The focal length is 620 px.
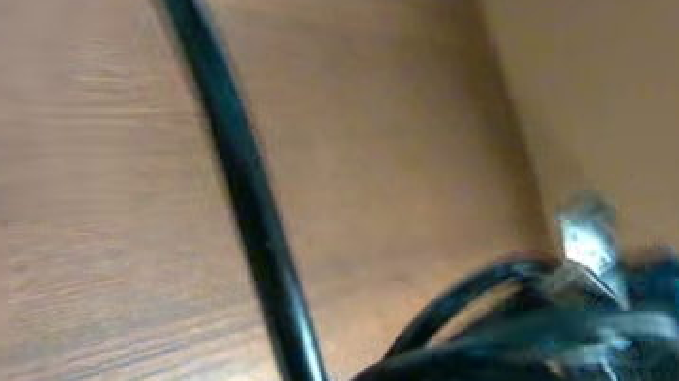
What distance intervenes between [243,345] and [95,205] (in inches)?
5.58

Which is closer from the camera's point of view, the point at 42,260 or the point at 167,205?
the point at 42,260

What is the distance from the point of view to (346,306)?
0.535 m

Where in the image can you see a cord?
[230,179]

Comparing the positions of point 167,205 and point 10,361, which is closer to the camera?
point 10,361

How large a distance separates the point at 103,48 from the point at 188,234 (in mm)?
137

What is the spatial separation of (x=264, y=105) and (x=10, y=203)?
227 mm

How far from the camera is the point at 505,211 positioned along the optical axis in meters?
0.830

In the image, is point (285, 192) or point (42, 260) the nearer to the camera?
point (42, 260)

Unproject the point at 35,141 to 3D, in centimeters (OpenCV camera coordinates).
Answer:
(-17.8, -2.9, 37.0)

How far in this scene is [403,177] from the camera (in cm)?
65.7

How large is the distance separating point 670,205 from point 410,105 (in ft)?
1.367

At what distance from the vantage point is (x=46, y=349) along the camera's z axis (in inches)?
13.49

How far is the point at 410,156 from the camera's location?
678mm

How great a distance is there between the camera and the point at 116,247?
0.390 meters

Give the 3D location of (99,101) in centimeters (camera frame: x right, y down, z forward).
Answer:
(-15.5, -5.8, 40.9)

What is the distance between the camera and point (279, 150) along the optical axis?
52.4cm

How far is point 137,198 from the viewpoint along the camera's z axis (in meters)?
0.410
